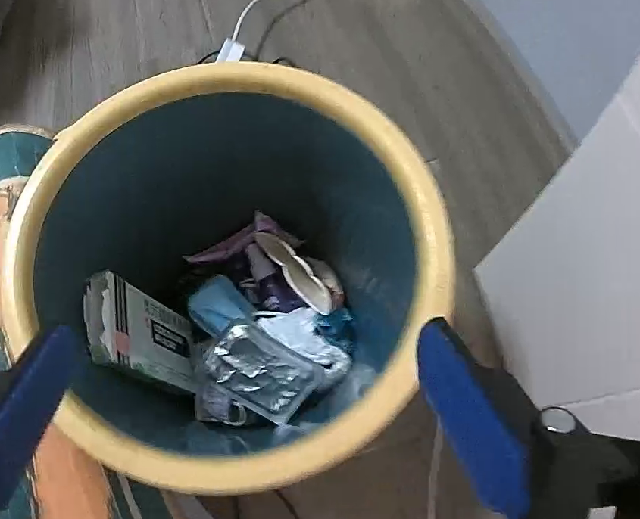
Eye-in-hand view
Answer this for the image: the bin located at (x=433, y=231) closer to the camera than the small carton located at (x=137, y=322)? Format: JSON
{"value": true}
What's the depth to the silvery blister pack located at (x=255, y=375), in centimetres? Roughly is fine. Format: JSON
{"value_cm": 39}
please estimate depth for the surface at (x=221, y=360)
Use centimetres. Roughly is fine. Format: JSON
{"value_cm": 38}
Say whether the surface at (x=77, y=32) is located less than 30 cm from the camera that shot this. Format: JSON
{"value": false}
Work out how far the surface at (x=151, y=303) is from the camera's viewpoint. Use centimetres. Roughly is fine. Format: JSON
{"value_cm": 36}
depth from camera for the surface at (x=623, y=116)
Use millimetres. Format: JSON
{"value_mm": 225}
